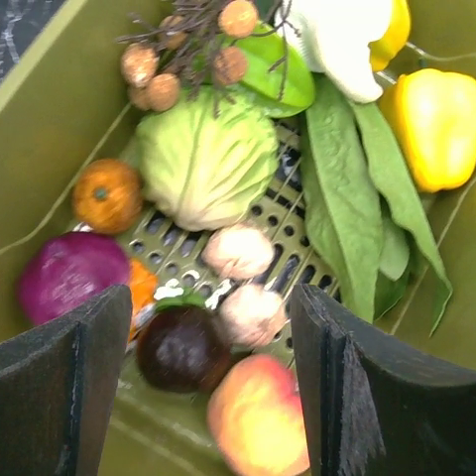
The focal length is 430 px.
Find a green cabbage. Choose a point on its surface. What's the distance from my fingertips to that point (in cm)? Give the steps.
Where the fingertips would meet: pixel (209, 292), depth ~ 14.9 cm
Green cabbage: pixel (207, 164), depth ~ 26.5 cm
Forward = object depth - fingertip depth = 26.5 - 14.9 = 11.6 cm
Right of the fingertips ~ -0.8 cm
Down from the fingertips ~ -6.5 cm
Straight-line distance = sqrt(forward**2 + right**2 + down**2) = sqrt(11.6**2 + (-0.8)**2 + (-6.5)**2) = 13.3 cm
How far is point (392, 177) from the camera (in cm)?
29.4
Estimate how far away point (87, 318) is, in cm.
10.4
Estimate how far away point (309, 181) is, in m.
0.331
